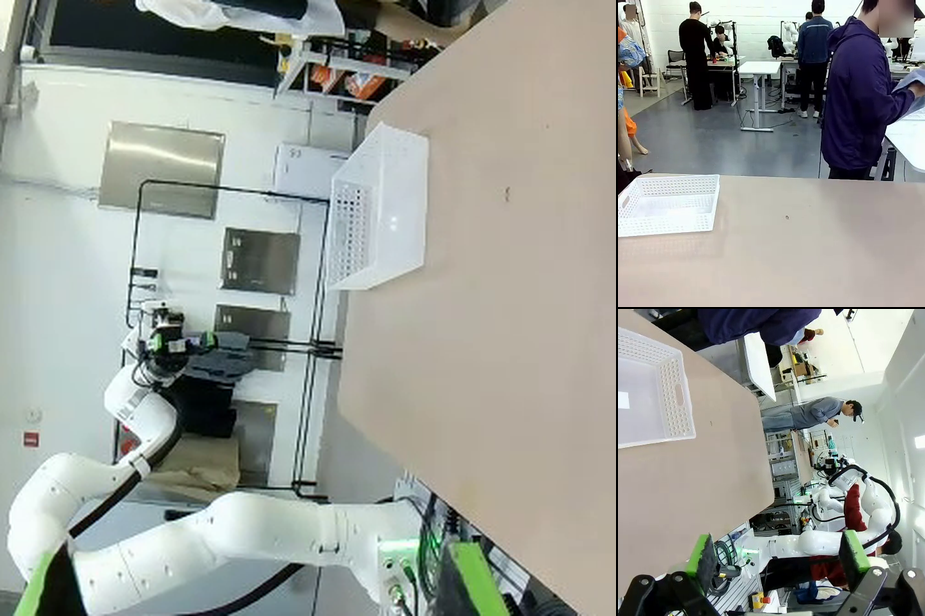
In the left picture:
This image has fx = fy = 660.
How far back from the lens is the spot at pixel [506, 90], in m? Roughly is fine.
approx. 0.71 m
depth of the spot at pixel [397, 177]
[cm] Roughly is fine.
approx. 94 cm
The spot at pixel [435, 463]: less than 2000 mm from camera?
yes
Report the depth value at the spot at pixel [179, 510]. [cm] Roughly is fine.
approx. 389 cm
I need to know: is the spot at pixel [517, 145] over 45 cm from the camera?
yes
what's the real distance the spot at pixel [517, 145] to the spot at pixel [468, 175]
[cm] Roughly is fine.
approx. 13 cm
